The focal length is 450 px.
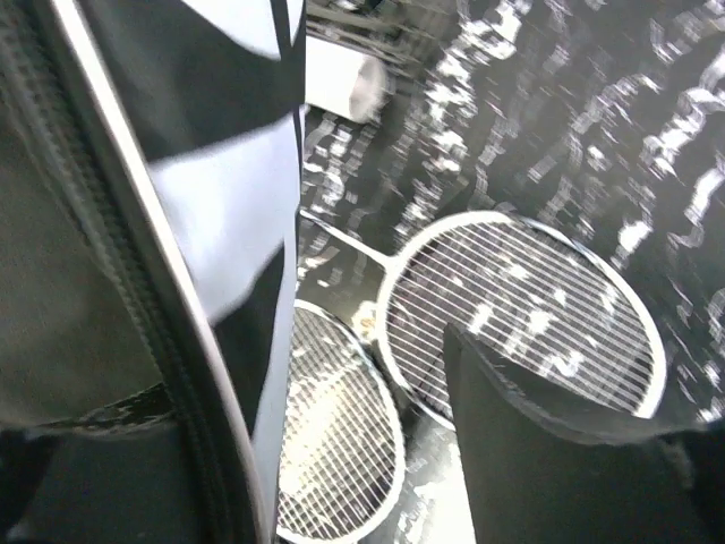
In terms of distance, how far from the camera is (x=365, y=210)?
0.463 metres

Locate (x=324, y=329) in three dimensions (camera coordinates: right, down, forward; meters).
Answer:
(-0.043, 0.053, 0.449)

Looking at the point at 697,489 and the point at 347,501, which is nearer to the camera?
the point at 697,489

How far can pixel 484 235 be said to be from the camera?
421mm

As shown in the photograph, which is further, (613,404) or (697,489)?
(613,404)

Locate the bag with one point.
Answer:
(102, 283)

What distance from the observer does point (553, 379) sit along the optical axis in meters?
0.378

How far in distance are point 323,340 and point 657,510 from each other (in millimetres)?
406

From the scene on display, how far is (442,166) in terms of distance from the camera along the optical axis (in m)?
0.448

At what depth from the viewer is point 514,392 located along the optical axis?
9.1 centimetres

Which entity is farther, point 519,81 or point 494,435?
point 519,81

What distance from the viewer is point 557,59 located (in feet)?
1.427

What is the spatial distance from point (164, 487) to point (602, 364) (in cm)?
37.9

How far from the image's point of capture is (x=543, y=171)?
0.417 meters

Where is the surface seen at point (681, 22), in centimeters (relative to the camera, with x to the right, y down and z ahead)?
(29.2, -23.6, 40.8)

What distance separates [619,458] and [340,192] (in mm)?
442

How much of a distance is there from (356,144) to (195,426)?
437 mm

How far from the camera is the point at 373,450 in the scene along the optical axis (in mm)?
411
